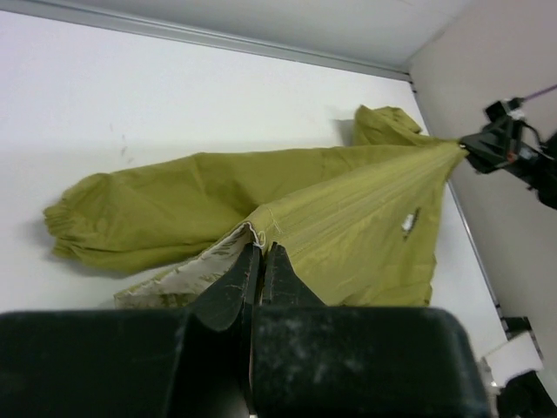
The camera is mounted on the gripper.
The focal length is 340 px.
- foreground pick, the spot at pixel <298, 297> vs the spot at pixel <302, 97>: spot at pixel <298, 297>
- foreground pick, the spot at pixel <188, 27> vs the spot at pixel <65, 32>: spot at pixel <65, 32>
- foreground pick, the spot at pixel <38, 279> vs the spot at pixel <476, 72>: spot at pixel <38, 279>
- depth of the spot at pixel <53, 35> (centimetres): 49
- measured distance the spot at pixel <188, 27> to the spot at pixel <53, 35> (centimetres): 23
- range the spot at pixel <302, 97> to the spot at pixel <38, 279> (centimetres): 55
